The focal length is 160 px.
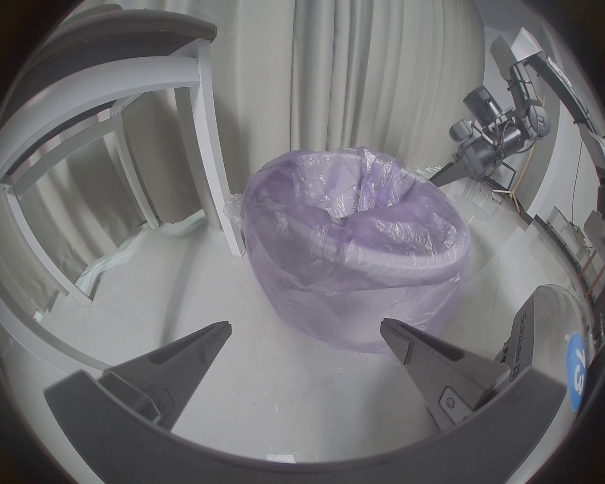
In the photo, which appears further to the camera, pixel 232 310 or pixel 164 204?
pixel 164 204

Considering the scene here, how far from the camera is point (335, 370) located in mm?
218

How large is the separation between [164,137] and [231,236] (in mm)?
321

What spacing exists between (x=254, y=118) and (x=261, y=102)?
0.044 meters

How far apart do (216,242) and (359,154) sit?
0.400 m

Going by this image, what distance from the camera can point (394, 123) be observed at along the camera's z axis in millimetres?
586

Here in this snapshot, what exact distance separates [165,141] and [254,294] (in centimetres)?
44.3

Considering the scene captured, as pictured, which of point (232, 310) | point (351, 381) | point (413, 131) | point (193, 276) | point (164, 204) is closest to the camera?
point (351, 381)

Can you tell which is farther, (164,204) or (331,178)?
(164,204)

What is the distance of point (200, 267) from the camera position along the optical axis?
0.353 metres

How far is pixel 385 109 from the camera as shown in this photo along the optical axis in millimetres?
544

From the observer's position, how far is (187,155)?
0.294 m

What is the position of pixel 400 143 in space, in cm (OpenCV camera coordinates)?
(52.8, -52.3, 70.4)

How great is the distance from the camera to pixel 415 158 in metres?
0.846

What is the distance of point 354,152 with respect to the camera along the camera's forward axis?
0.799 ft

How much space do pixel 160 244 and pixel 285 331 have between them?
45.1cm

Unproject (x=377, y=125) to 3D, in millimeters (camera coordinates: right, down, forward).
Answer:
(343, -525, 599)

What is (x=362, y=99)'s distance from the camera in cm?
44.8

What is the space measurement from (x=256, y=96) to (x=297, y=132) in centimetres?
17.2

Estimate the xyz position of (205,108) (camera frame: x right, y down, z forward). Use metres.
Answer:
(-0.137, -0.192, 0.172)

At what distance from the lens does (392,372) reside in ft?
0.678

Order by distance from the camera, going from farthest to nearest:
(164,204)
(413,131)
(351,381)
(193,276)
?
1. (413,131)
2. (164,204)
3. (193,276)
4. (351,381)

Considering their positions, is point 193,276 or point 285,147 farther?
point 285,147
